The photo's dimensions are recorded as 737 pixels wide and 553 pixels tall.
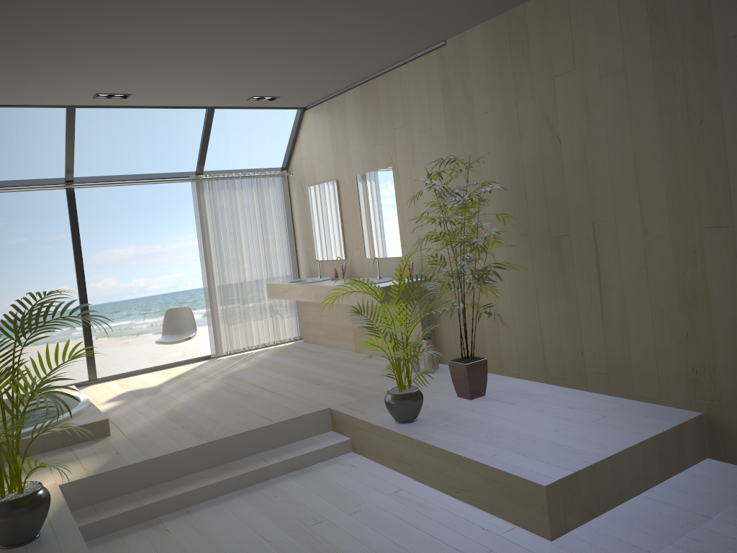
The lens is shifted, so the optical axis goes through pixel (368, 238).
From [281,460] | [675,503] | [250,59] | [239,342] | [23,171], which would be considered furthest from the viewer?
[23,171]

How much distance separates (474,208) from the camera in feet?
15.7

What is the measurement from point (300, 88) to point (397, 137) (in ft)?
3.88

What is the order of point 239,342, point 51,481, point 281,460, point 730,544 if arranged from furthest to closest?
point 239,342
point 281,460
point 51,481
point 730,544

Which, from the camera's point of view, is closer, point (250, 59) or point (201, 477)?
point (201, 477)

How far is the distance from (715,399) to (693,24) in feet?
6.96

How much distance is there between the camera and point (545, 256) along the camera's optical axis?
460 cm

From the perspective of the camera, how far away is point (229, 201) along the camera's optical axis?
741 centimetres

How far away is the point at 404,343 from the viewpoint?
4345 mm

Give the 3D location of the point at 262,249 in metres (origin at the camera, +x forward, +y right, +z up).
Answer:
(7.59, -1.27, -0.13)

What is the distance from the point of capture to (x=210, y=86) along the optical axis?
590 centimetres

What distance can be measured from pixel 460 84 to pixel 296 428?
2.96 metres

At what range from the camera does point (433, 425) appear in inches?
160

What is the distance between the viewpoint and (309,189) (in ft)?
24.4

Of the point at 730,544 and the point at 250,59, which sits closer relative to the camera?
the point at 730,544

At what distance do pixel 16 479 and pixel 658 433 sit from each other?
3275 mm

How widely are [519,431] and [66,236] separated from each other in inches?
584

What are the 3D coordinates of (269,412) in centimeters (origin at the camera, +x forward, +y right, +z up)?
(477, -74, -131)

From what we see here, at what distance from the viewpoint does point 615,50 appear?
3.95 m

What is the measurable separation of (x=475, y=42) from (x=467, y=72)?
0.24m

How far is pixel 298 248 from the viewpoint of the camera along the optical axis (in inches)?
311

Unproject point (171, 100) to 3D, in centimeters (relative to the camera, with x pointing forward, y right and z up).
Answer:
(626, -194, 135)
